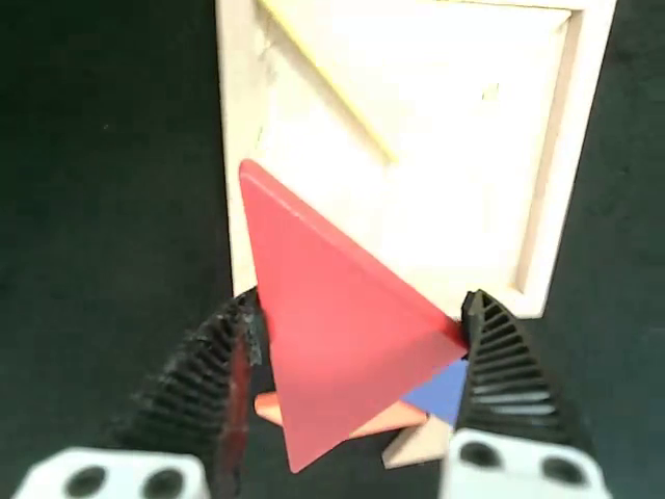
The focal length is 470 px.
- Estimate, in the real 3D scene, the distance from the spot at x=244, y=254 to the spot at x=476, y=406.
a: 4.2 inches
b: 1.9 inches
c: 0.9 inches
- a
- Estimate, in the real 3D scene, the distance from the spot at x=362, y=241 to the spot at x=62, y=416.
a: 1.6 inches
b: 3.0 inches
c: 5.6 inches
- c
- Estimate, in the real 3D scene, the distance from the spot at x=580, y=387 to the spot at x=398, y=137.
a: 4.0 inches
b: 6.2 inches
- b
